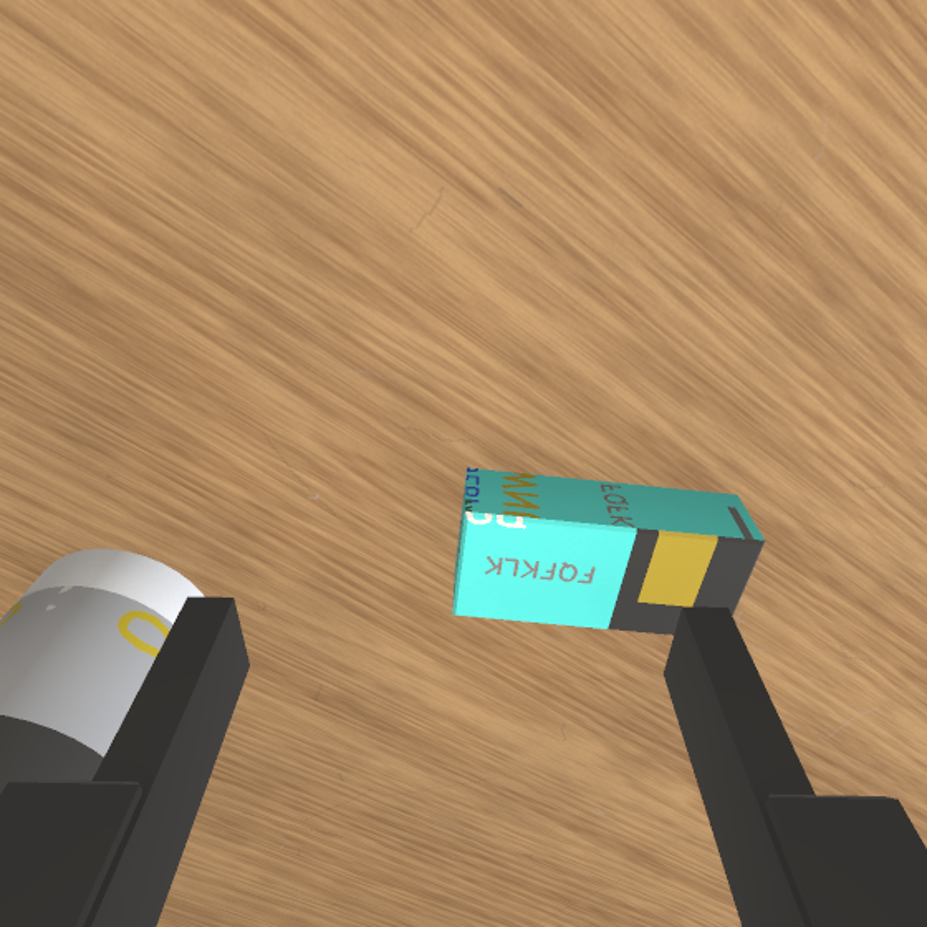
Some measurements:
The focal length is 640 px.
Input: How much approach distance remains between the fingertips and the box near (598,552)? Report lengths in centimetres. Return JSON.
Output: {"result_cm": 1.5}
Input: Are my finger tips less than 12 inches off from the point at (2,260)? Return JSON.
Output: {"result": true}
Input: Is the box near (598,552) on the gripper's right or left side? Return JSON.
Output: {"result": "right"}
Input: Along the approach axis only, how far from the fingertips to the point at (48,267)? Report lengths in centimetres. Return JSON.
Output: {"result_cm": 3.9}
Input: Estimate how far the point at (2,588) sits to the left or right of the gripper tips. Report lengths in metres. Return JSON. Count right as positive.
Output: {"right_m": -0.131}
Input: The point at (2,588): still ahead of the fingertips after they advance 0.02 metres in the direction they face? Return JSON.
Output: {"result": true}
